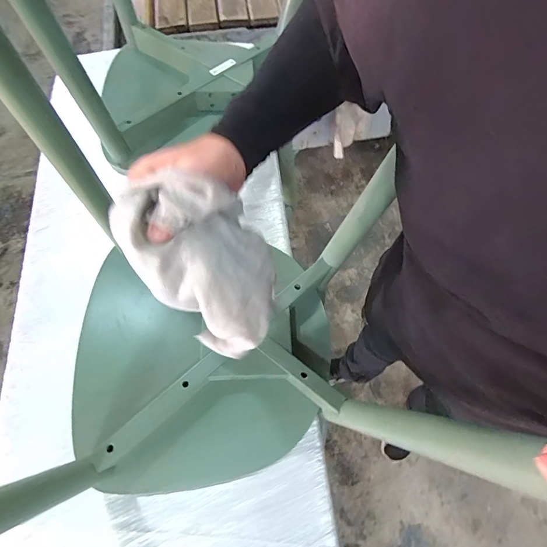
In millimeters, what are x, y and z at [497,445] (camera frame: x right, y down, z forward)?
(169, 130, 262)

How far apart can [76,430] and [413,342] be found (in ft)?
1.618

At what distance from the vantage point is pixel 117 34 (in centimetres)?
184.8

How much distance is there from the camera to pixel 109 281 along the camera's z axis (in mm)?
610

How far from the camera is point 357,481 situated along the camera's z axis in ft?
3.558

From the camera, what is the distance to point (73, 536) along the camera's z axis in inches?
18.80

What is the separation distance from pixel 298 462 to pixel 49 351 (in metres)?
0.452

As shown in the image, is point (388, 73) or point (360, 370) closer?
point (388, 73)

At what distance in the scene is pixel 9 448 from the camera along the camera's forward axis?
544 millimetres

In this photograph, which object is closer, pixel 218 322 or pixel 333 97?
pixel 218 322

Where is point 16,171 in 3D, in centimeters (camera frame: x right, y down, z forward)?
(-121.0, -48.1, 163.4)

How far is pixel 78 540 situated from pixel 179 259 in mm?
471

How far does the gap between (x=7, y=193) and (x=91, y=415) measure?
1527 mm

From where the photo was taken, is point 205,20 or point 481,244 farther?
point 205,20

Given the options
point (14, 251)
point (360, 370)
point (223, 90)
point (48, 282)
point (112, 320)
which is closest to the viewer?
point (112, 320)

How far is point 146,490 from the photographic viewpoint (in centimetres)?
50.5

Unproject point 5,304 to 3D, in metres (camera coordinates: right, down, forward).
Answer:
(-1.045, 0.122, 1.356)

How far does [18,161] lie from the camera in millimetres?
1661

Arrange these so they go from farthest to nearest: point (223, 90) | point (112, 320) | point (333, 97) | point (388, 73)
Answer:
point (223, 90) → point (112, 320) → point (333, 97) → point (388, 73)

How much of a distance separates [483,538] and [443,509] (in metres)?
0.122

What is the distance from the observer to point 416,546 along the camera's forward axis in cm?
103.3

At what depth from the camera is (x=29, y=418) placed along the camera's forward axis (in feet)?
1.812

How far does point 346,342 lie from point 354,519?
1.754 ft
